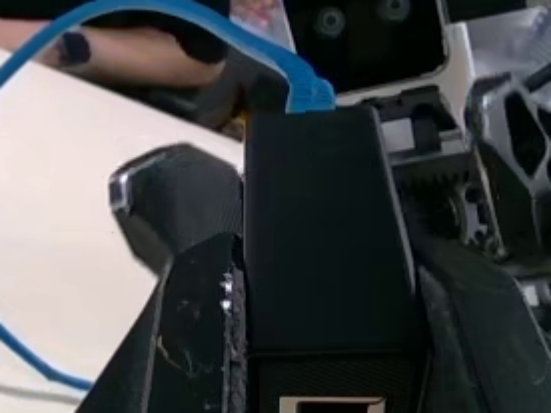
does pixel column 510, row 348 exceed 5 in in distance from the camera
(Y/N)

N

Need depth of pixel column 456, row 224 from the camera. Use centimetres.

In camera coordinates, pixel column 456, row 224 has a depth of 18.3 cm.

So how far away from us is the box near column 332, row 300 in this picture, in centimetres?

The camera is separated from the box near column 332, row 300 by 8.1 cm.

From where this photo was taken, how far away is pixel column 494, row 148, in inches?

Looking through the camera, pixel column 494, row 148 is about 7.0 in away.

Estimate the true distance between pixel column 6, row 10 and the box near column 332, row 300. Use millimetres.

distance from pixel column 6, row 10 to the box near column 332, row 300 is roughly 840 mm

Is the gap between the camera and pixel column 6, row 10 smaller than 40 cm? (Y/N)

N

